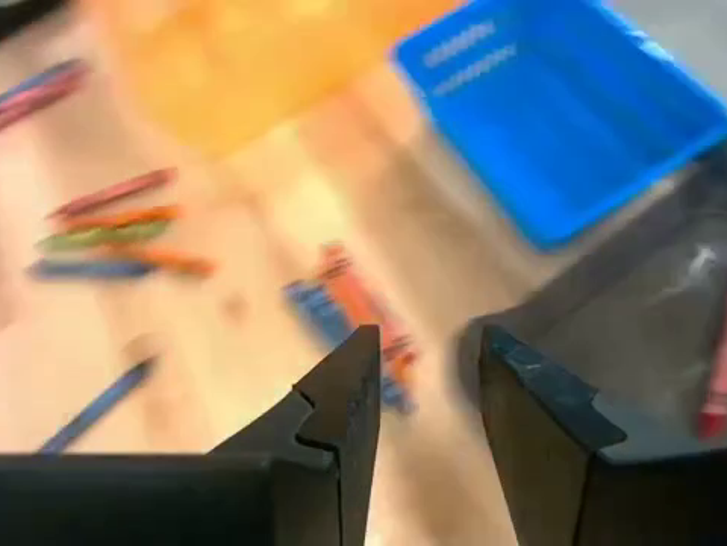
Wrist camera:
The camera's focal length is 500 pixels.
Operator: The orange bin @ column 224, row 61 doesn't move. Which way, right or left, does the blue crayon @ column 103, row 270 need to travel in the image to reach it?
Robot: right
Operator: The direction from the blue crayon to the orange bin @ column 224, row 61 in the image: down or up?
Robot: up
Operator: Quick check: if the gripper pushes 20 cm straight ahead, do the fingertips go beyond the orange bin @ column 224, row 61?
Robot: no
